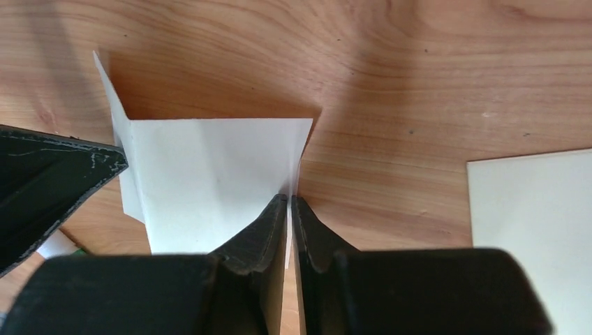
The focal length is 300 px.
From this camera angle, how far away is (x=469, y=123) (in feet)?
0.358

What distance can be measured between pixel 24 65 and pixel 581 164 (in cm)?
26.9

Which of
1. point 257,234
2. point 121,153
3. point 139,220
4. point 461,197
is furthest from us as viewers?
point 139,220

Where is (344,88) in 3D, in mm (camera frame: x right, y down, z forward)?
(20, -31, 118)

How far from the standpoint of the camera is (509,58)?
0.097m

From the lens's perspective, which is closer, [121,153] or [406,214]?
[406,214]

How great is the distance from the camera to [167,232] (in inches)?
7.58

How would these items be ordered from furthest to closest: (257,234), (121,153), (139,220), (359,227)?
(139,220)
(121,153)
(359,227)
(257,234)

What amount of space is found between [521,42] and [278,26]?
0.082 m

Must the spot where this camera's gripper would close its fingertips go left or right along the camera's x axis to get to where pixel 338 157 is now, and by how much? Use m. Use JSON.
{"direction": "right", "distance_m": 0.026}

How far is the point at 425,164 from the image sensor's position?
0.121 m

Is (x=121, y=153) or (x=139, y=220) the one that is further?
(x=139, y=220)

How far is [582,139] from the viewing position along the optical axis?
0.329ft

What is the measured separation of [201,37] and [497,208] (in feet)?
0.465

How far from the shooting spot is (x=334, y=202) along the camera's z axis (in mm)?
144

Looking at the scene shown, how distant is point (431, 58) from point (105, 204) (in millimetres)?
216

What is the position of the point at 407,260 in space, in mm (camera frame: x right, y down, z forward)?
(13, 11, 33)

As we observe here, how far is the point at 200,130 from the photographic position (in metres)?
0.149

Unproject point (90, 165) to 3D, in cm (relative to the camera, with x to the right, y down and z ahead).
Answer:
(-10.4, 0.0, 15.3)

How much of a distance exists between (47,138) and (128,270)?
13.8 cm

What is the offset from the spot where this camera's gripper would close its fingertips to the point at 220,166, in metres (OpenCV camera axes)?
(-0.032, -0.018, 0.006)

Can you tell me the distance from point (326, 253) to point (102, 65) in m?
0.150

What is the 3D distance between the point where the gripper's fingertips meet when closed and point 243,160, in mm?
28

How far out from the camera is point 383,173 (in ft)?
0.423

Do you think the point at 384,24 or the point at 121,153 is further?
the point at 121,153

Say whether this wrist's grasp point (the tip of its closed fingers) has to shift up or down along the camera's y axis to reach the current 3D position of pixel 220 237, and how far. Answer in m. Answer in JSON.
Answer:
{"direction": "down", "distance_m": 0.025}

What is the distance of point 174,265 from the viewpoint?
3.3 centimetres
